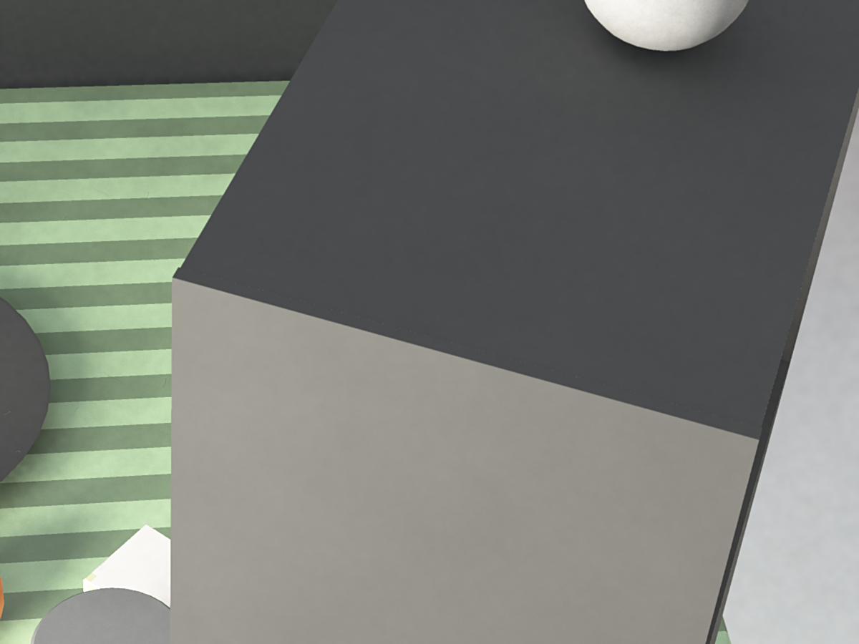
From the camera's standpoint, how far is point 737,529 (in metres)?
1.07

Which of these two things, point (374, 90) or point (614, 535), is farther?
point (374, 90)

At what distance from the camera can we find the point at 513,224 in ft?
2.56

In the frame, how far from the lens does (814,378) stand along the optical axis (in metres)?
2.84

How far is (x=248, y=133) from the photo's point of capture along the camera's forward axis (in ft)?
5.60

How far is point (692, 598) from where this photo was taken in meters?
0.77

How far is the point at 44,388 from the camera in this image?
147.4cm

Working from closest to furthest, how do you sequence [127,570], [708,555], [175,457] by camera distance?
1. [708,555]
2. [175,457]
3. [127,570]

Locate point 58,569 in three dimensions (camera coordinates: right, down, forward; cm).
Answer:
(-22.4, 14.9, 140.0)

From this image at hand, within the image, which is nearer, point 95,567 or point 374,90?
point 374,90

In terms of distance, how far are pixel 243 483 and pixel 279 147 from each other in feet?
0.38

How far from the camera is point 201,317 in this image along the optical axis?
2.477 ft

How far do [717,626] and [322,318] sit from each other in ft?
2.04

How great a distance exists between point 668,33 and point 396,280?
14.8 centimetres

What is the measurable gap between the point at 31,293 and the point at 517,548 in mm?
846

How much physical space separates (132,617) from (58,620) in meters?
0.04

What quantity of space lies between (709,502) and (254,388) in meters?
0.15

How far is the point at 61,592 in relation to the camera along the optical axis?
1.39 m

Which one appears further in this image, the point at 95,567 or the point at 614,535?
the point at 95,567

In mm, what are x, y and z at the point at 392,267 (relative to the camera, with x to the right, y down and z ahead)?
(-12, -18, 760)

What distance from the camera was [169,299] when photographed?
5.168ft

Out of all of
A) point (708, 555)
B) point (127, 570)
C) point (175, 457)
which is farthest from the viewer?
point (127, 570)

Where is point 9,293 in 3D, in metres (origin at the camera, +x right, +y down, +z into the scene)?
(-0.284, -0.019, 1.567)
